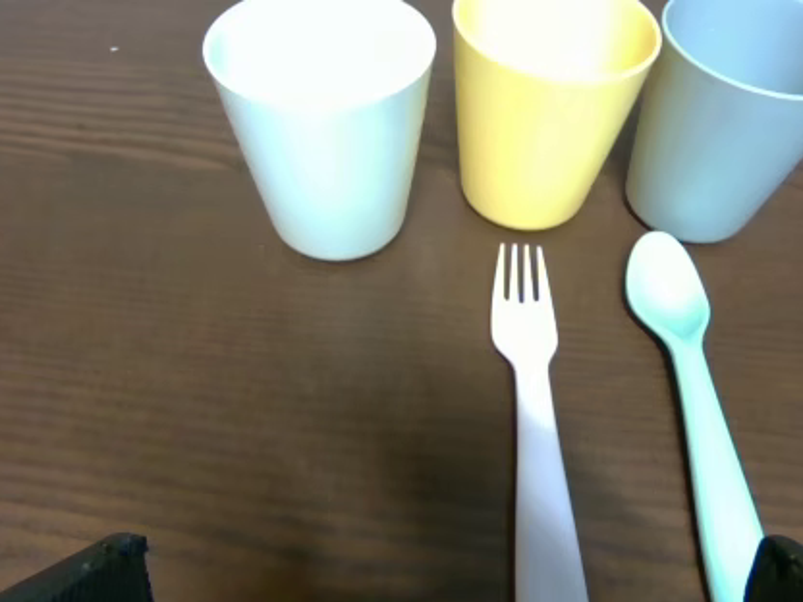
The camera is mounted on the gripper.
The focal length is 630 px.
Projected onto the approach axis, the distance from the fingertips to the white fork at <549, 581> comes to 70 mm.
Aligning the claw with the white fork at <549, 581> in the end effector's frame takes 34 mm right and 76 mm down.
